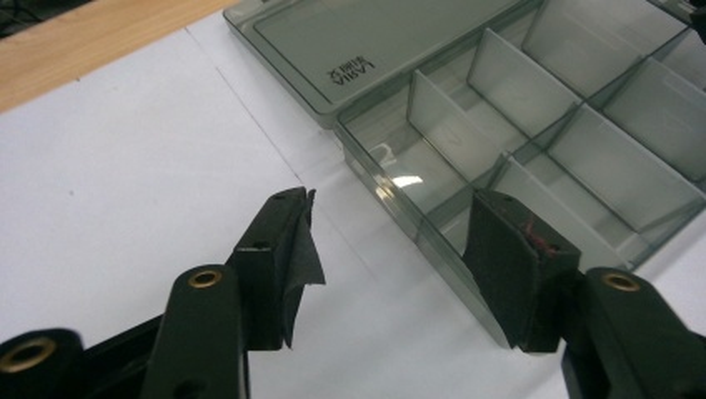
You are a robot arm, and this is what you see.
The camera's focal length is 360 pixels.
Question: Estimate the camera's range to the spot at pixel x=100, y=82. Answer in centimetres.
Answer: 23.9 cm

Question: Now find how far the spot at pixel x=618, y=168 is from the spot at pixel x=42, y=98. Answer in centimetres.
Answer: 33.9 cm

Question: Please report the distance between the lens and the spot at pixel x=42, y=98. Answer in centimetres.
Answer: 23.5 cm

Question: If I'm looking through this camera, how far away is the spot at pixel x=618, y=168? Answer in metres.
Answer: 0.167 m

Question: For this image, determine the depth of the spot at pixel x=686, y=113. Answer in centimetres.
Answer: 17.3 cm

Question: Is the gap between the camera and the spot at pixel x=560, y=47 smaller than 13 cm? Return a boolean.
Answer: false

